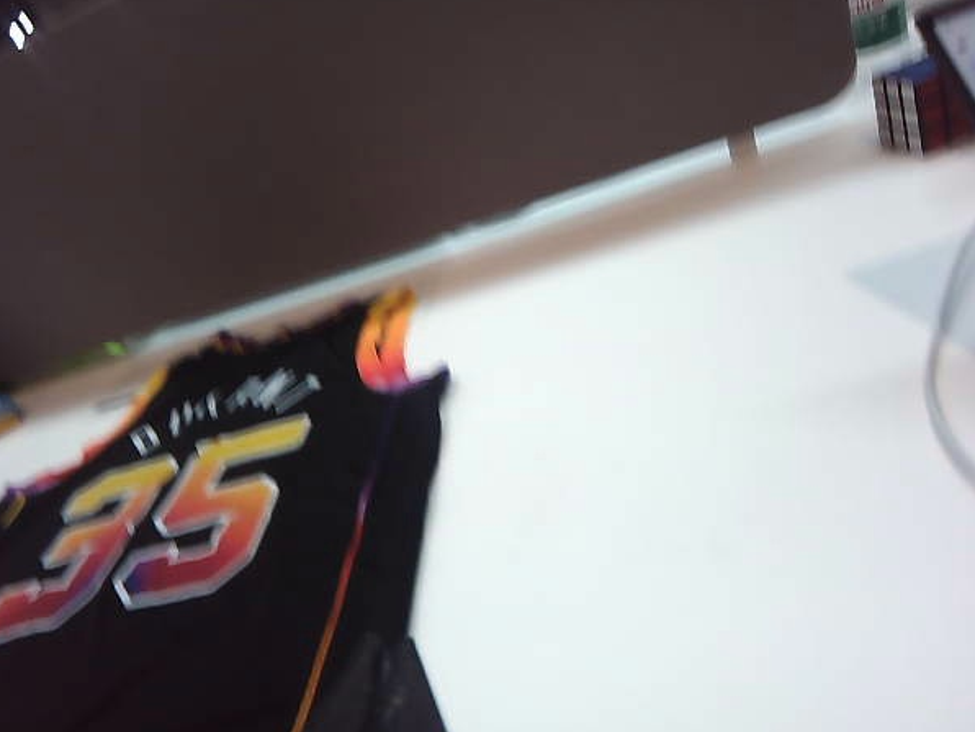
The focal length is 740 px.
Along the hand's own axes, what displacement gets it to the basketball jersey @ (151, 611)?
It's 0.179 m left, 0.262 m down and 0.235 m forward in the gripper's frame.
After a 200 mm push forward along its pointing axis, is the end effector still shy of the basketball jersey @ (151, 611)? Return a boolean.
true
